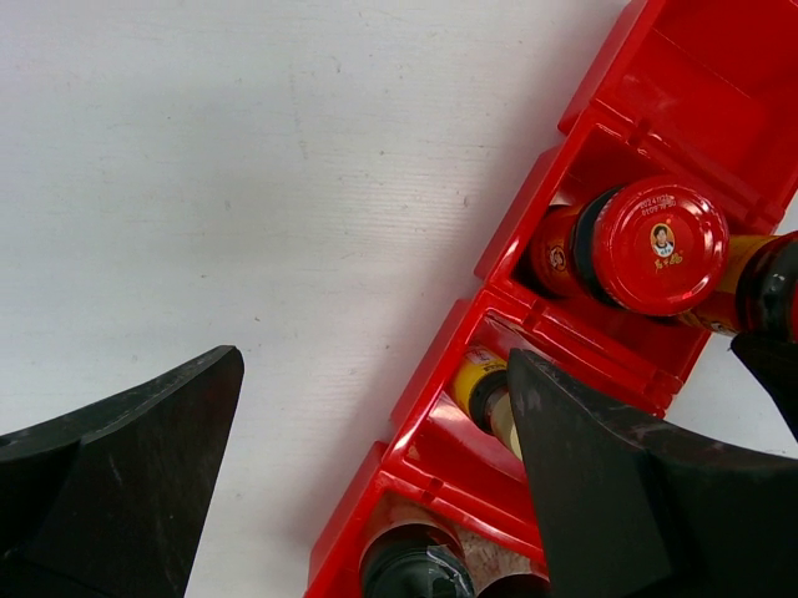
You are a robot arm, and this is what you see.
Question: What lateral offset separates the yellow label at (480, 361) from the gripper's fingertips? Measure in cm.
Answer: It's 5.7 cm to the right.

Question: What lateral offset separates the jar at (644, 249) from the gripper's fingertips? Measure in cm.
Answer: It's 12.3 cm to the right.

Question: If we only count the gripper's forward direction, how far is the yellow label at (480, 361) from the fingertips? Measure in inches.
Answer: Roughly 2.7 in ahead of the tips.

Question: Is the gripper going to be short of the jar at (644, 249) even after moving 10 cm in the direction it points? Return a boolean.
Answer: false

